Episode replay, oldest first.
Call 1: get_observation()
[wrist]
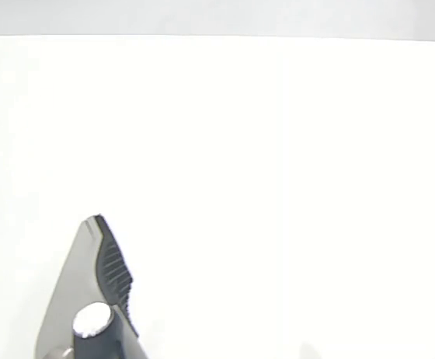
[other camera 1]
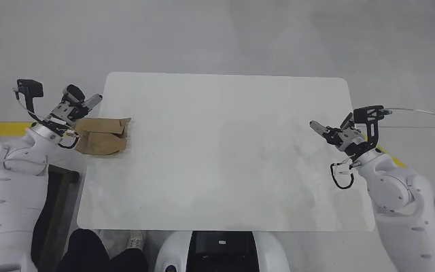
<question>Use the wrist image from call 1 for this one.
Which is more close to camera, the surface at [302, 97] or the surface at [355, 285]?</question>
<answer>The surface at [355, 285]</answer>
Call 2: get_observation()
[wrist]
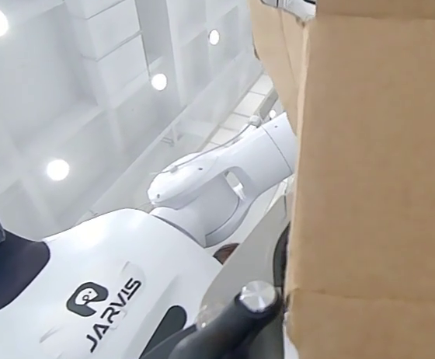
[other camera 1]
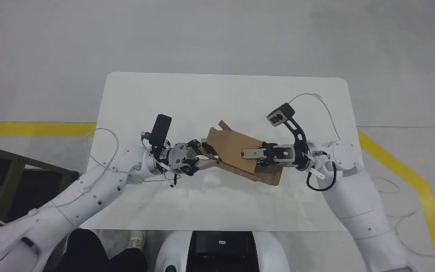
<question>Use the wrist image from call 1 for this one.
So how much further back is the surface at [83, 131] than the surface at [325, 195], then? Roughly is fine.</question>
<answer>191 mm</answer>
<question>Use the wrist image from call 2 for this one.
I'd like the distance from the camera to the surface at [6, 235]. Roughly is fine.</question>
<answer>509 mm</answer>
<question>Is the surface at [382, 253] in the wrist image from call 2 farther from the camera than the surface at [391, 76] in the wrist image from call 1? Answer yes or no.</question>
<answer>No</answer>
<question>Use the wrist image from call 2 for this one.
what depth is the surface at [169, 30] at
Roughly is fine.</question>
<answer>5667 mm</answer>
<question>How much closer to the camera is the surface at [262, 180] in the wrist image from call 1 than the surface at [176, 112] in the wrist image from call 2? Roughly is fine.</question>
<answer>6078 mm</answer>
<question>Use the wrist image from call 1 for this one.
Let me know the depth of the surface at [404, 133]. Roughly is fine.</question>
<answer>301 mm</answer>
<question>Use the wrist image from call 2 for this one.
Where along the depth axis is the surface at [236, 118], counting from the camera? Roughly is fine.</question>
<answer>6863 mm</answer>
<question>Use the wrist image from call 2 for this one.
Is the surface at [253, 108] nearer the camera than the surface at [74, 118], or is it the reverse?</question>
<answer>The surface at [74, 118]</answer>
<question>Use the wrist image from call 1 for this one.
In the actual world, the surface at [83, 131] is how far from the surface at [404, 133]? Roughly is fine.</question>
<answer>379 mm</answer>
